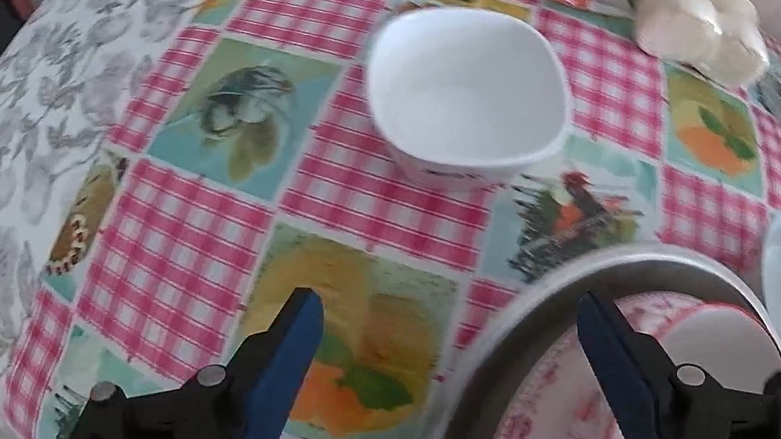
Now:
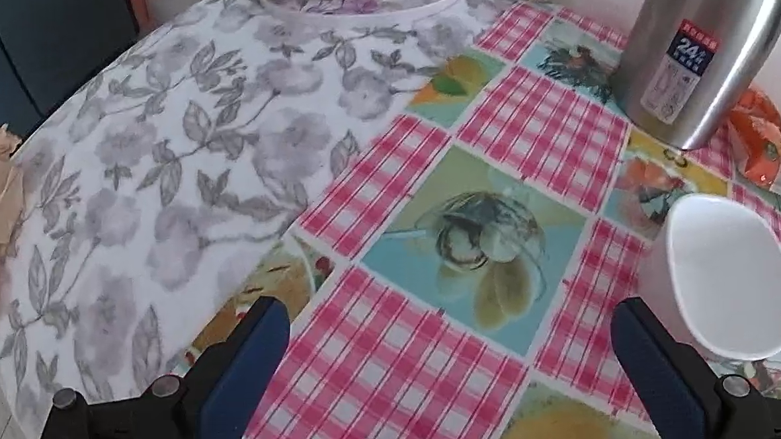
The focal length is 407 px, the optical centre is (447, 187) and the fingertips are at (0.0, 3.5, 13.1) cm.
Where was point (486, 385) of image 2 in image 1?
[239, 234]
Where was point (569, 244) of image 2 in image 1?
[320, 94]
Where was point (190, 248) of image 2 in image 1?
[45, 187]
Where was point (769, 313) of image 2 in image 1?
[540, 119]
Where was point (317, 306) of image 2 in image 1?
[118, 198]
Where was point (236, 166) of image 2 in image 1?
[70, 113]
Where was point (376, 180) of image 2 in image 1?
[161, 86]
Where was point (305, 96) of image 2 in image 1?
[118, 39]
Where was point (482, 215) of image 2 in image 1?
[241, 87]
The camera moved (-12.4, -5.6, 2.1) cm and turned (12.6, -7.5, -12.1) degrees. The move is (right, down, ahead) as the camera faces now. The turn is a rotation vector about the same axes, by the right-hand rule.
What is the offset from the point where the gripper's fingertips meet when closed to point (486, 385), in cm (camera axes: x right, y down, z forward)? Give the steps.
Same point in image 1: (239, 234)
Lens distortion: too large to triangulate
Depth by eye ≈ 20.3 cm
Right of the camera ≈ 2.1 cm
Down from the camera ≈ 10.8 cm
From the fingertips = (right, down, depth) − fingertips = (2.1, 10.8, 20.3) − (0.0, 3.5, 13.1) = (2.1, 7.3, 7.2) cm
Between the fingers? no
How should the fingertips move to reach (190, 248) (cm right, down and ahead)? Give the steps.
Same point in image 1: (45, 187)
Lens distortion: too large to triangulate
Depth by eye ≈ 22.5 cm
Right of the camera ≈ -16.7 cm
Down from the camera ≈ 4.0 cm
From the fingertips = (right, down, depth) − fingertips = (-16.7, 4.0, 22.5) − (0.0, 3.5, 13.1) = (-16.7, 0.5, 9.4) cm
Between the fingers? no
